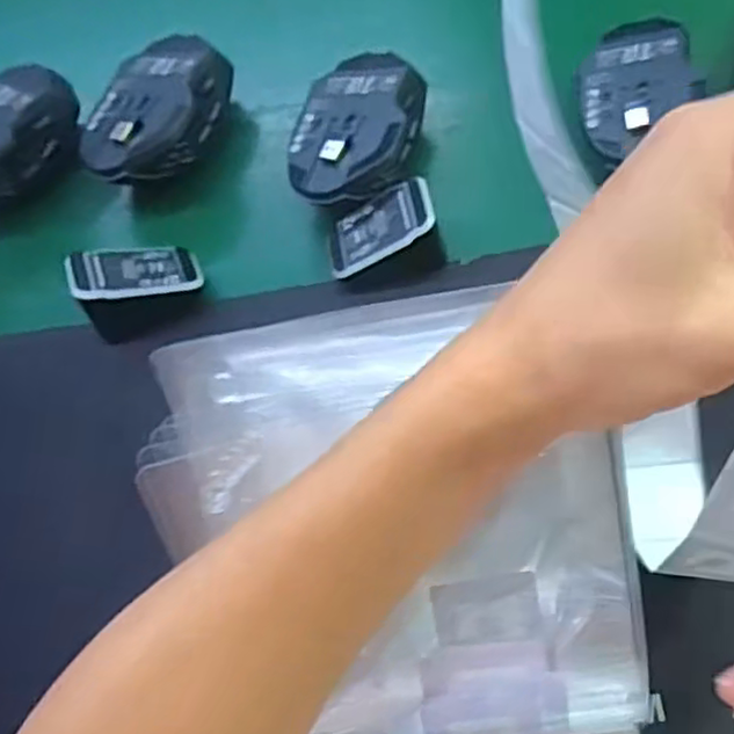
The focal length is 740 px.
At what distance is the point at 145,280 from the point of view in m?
0.46

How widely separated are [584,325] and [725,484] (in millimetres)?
128

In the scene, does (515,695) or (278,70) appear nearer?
(515,695)

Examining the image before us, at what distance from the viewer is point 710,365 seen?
0.597 ft

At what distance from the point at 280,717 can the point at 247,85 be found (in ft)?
2.37

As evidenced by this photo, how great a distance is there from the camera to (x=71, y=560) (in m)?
0.48

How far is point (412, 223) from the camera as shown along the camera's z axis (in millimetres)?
433

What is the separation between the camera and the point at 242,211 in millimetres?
592

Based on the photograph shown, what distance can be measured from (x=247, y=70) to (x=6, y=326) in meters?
0.40

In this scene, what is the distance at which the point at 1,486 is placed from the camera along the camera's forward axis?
18.53 inches

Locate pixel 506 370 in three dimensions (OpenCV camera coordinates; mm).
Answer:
(38, 2, 195)

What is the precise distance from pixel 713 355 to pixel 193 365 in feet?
0.59

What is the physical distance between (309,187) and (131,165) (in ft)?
0.36

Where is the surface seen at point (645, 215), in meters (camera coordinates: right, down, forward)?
(0.072, -0.038, 0.188)

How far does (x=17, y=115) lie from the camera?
1.711ft

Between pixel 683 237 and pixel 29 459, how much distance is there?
417 millimetres

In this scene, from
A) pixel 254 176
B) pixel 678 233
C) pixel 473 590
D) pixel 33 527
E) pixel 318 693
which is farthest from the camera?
pixel 254 176

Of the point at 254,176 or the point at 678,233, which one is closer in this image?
the point at 678,233

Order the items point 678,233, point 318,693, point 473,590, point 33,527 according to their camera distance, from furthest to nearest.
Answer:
point 33,527 > point 473,590 > point 318,693 > point 678,233

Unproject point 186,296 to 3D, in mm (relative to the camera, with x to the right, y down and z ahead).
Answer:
(-102, -38, 476)

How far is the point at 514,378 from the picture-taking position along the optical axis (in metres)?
0.19

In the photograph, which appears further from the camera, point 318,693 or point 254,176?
point 254,176

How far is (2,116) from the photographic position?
524mm
